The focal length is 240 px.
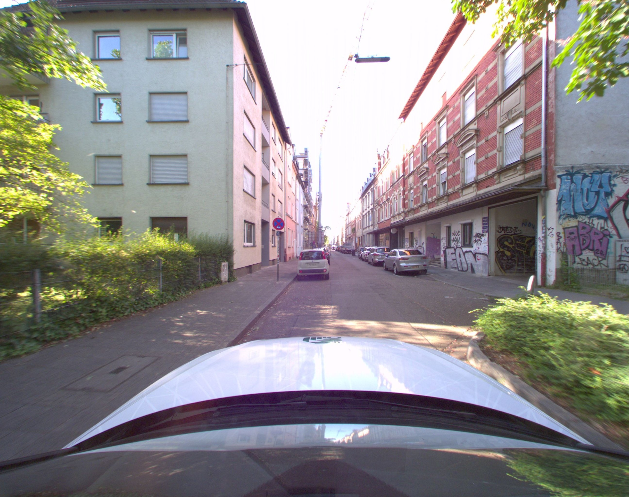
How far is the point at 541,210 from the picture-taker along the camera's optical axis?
864 centimetres

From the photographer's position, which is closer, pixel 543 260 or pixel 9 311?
pixel 9 311

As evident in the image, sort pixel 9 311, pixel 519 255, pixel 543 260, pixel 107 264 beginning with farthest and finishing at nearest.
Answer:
pixel 519 255 > pixel 543 260 > pixel 107 264 > pixel 9 311

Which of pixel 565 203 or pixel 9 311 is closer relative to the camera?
pixel 9 311

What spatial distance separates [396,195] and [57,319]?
87.0ft

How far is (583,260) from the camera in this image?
766 cm

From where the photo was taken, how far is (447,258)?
1525cm

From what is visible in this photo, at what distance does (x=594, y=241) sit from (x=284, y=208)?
67.3 feet

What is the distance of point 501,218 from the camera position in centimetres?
1132

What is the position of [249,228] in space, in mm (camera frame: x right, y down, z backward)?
(-4403, -1175, -14828)

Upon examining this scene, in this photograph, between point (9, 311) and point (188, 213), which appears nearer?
point (9, 311)

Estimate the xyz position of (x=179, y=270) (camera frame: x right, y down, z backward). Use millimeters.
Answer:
(-3997, 671, -6745)

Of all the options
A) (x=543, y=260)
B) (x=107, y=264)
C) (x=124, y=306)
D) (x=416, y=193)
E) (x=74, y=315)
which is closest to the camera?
(x=74, y=315)

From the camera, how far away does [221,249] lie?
31.7 ft

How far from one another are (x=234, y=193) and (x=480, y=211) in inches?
476

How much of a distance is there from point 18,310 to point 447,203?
17594 millimetres

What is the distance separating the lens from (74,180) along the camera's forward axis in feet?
22.0

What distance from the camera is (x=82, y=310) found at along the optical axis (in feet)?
13.2

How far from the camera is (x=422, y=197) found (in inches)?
763

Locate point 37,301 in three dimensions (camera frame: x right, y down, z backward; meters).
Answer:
(-4.27, 0.81, -3.57)

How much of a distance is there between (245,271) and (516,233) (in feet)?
44.1

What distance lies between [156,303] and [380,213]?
31767 millimetres

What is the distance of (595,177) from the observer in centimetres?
804
